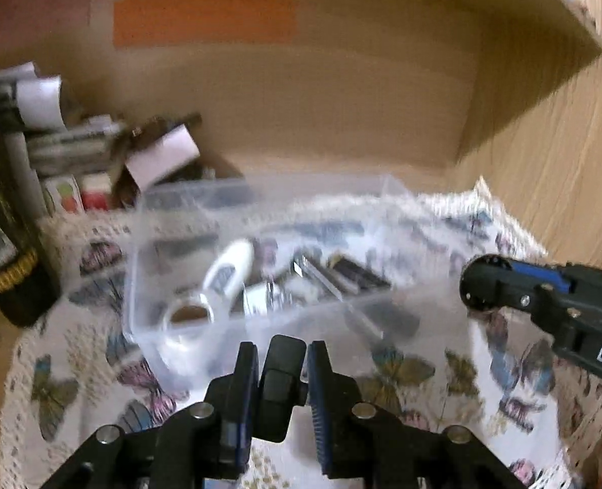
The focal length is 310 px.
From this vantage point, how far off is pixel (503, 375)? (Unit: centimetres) Around 22.1 cm
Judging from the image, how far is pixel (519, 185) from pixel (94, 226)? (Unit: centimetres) Around 54.6 cm
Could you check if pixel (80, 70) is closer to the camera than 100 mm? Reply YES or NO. NO
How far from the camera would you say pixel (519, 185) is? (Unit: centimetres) Around 37.8 cm
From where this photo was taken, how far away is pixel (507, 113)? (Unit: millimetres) Around 374 mm
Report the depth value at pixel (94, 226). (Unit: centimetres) Around 25.2 cm
